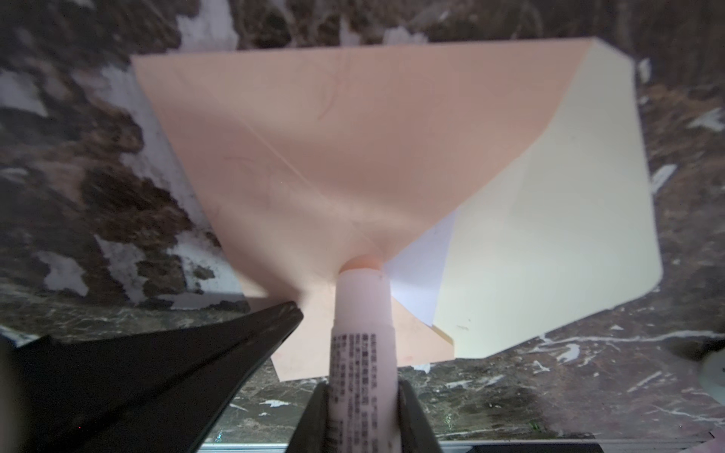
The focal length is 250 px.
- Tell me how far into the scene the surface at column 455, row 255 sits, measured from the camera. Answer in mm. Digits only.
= 108
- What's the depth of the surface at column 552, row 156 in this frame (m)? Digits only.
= 0.085
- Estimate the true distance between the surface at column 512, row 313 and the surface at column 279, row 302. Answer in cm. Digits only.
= 12.2
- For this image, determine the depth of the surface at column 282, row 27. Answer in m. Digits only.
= 0.061
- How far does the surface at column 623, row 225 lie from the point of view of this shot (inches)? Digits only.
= 4.2
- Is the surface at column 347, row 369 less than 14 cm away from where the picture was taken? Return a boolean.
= True
